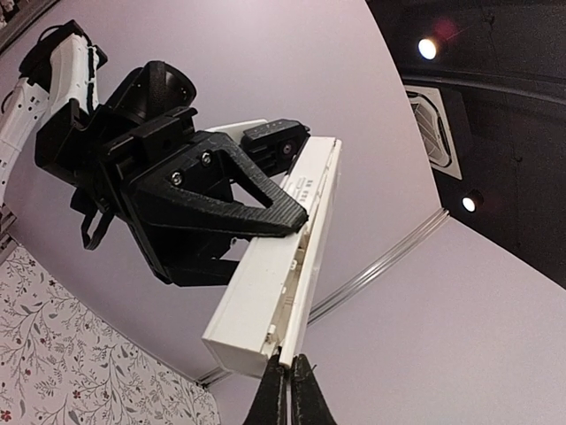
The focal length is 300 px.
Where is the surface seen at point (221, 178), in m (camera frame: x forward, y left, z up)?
(0.159, 0.034, 0.017)

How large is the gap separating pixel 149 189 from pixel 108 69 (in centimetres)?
49.5

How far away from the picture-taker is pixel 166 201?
12.6cm

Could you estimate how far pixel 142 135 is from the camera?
0.443 ft

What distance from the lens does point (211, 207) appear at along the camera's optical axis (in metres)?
0.125

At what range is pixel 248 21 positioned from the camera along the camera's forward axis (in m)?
0.502

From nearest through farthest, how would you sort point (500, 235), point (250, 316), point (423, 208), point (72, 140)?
1. point (250, 316)
2. point (72, 140)
3. point (423, 208)
4. point (500, 235)

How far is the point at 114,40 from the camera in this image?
1.432ft

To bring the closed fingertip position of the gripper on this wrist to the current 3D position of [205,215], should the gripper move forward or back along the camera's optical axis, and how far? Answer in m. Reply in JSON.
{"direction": "forward", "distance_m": 0.031}

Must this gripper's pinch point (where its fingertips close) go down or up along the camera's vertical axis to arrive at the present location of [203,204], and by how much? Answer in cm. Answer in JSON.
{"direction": "up", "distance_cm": 5.5}

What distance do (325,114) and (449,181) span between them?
2920 millimetres

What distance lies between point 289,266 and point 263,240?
1.8 cm

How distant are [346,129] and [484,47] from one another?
90.14 inches

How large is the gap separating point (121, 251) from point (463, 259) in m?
0.880

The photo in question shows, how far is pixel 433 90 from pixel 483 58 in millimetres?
589

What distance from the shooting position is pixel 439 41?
7.204ft

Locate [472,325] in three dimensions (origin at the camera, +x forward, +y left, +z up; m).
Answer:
(0.587, -0.448, -0.273)

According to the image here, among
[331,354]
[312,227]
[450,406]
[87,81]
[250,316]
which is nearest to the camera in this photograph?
[250,316]

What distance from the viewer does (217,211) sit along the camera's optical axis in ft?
0.408

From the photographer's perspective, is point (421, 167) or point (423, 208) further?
point (423, 208)

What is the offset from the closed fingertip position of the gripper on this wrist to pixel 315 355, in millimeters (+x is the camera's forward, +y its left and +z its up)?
(669, -84, -345)

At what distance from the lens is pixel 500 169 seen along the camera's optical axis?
2373 mm

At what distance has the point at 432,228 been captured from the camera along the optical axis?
863mm

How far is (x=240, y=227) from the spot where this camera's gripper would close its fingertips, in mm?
58

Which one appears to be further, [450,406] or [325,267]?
[325,267]

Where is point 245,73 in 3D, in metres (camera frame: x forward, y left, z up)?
(0.545, 0.076, 0.268)
